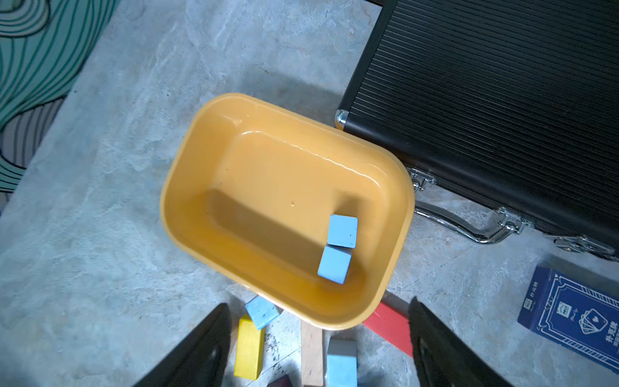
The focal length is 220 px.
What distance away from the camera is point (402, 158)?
0.693 feet

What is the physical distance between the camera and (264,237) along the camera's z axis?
0.273m

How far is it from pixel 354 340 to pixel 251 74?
34.6cm

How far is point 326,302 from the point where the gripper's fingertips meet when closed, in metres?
0.142

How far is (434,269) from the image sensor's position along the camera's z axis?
0.795 ft

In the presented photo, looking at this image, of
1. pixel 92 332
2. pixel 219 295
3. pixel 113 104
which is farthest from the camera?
pixel 113 104

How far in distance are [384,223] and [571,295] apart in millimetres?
177

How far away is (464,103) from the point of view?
0.638ft

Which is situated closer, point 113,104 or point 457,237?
point 457,237

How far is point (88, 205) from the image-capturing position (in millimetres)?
327

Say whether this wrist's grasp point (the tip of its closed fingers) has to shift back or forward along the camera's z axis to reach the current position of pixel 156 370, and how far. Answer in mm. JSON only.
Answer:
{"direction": "back", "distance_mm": 32}

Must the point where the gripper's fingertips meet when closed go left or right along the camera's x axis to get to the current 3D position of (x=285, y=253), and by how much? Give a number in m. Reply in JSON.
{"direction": "left", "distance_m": 0.036}

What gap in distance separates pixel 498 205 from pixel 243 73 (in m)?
0.341

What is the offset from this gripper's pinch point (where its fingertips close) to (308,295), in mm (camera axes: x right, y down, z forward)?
(-7, 51, 131)

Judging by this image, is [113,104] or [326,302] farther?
[113,104]

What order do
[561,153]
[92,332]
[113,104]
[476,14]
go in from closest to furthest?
[561,153], [476,14], [92,332], [113,104]

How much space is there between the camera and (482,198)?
8.30 inches

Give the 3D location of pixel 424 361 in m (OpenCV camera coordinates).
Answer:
(0.041, 0.059, 0.081)

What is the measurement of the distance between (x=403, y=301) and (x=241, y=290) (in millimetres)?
195

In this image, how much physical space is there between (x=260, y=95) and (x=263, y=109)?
87mm

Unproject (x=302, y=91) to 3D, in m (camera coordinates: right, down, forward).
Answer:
(-0.016, -0.125, 0.292)

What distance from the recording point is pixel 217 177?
291 mm

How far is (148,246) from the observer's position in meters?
0.303

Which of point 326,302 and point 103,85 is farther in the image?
point 103,85

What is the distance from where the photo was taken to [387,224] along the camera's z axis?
9.43 inches

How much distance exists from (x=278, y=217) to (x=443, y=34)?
0.810 feet

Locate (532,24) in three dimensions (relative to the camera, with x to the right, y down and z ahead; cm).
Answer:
(19.5, -13.9, 19.3)
